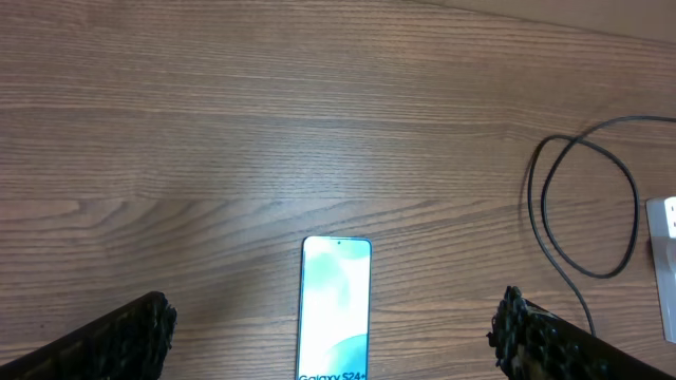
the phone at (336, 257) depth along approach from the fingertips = 22.7 centimetres.
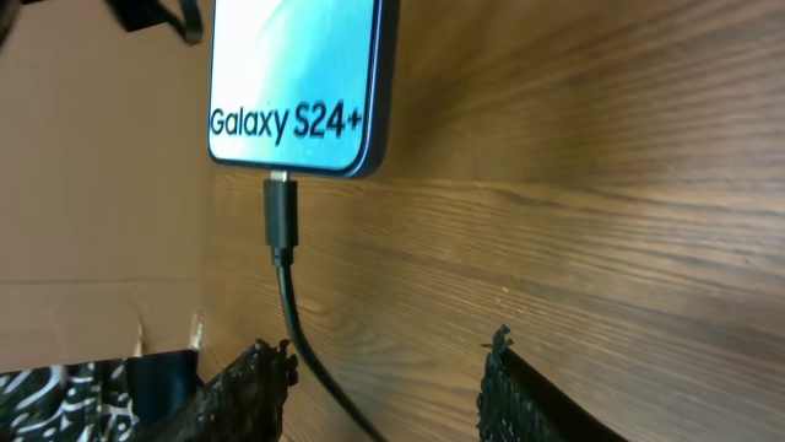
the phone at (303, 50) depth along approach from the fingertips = 4.0 centimetres.
